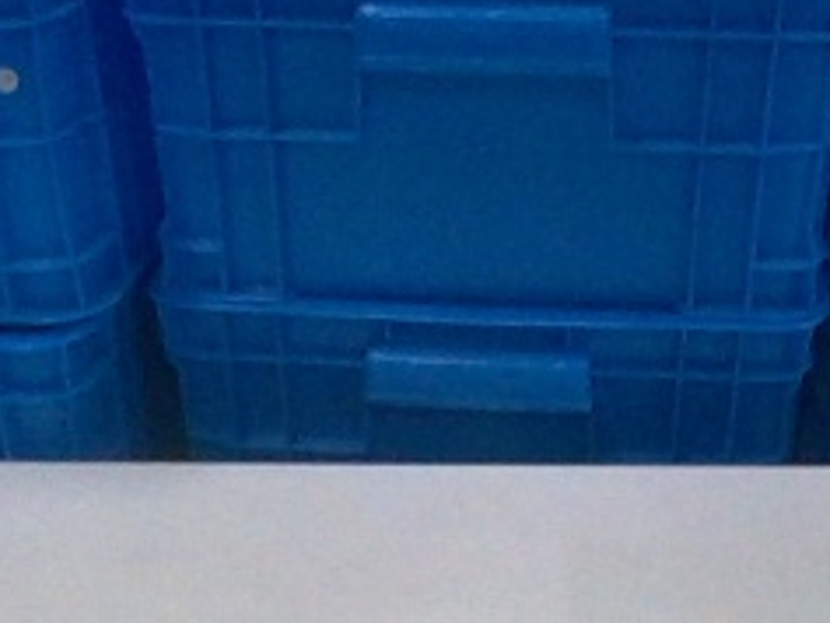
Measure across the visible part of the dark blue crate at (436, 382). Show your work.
Real span ≈ 29.1 cm
Endpoints: (181, 375), (797, 392)
Span in the image = √((797 − 181)² + (392 − 375)²) = 616 px
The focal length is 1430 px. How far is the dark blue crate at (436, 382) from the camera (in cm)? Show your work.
Distance from the camera = focal length × real span ÷ span in the image = 1430 × 29.1 ÷ 616 = 67.6 cm
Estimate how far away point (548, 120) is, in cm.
60.1
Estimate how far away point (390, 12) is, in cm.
56.9
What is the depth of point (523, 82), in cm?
59.2
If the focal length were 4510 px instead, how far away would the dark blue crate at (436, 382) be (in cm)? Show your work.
Distance from the camera = focal length × real span ÷ span in the image = 4510 × 29.1 ÷ 616 = 213.1 cm
